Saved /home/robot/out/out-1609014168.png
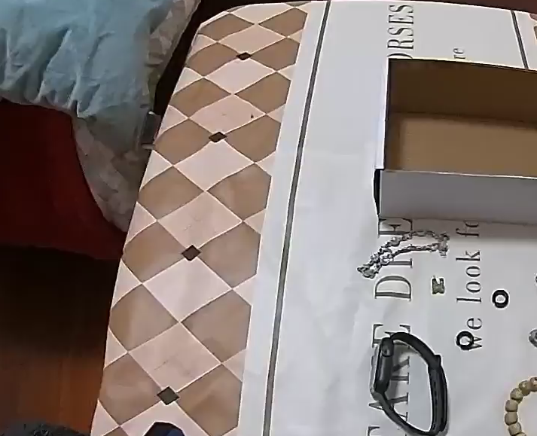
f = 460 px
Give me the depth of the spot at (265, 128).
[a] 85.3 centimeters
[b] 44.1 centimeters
[b]
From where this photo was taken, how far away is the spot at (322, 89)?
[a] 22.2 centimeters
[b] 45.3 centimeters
[b]
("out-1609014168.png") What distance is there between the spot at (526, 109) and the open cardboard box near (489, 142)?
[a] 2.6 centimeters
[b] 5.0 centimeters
[b]
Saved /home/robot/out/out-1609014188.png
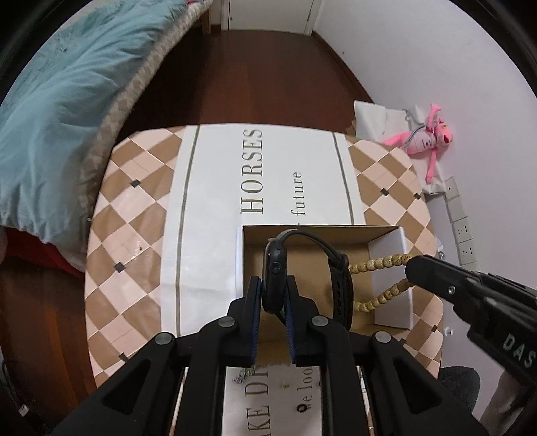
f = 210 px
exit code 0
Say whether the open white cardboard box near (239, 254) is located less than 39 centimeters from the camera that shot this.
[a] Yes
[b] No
[a]
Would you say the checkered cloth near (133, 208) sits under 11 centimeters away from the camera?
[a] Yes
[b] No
[b]
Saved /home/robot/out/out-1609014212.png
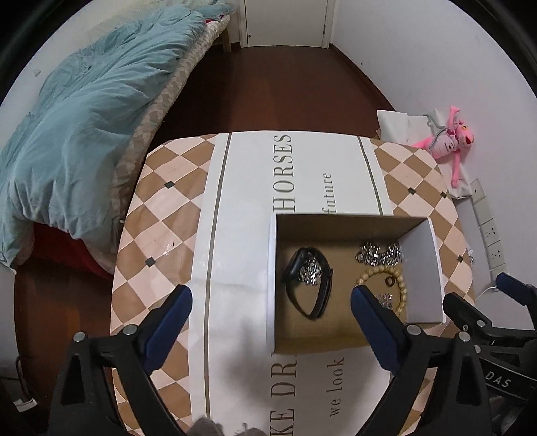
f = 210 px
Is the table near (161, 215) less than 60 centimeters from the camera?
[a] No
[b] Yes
[b]
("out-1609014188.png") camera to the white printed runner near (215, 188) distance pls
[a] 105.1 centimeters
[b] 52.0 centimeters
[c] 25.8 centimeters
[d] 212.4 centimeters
[c]
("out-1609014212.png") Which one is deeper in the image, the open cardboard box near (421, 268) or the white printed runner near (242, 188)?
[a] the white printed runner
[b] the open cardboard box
[a]
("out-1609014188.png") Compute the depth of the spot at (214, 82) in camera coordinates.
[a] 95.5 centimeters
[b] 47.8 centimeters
[a]
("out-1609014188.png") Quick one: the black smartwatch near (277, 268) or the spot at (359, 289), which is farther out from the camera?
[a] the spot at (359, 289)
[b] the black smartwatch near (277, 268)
[a]
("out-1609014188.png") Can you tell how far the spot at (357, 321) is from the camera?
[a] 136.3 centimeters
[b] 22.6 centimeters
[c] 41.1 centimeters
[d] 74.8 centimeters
[b]
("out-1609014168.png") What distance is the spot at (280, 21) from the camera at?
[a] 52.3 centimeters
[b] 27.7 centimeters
[a]
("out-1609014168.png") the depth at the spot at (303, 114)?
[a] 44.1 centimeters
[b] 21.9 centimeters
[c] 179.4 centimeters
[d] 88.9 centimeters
[a]
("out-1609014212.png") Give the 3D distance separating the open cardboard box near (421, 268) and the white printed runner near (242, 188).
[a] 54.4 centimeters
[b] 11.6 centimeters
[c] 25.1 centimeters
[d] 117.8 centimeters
[c]
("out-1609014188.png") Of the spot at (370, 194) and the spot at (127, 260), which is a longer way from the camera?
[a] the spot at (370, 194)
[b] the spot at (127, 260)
[a]
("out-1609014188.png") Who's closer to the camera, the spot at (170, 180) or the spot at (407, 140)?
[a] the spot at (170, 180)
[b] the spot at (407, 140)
[a]
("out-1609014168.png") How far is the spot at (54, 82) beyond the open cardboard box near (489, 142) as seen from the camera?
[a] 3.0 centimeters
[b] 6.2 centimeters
[b]
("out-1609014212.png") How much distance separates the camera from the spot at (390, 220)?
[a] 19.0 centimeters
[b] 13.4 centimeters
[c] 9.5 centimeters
[a]
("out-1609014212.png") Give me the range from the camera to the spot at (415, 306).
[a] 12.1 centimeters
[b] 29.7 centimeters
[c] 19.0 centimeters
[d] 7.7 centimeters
[c]
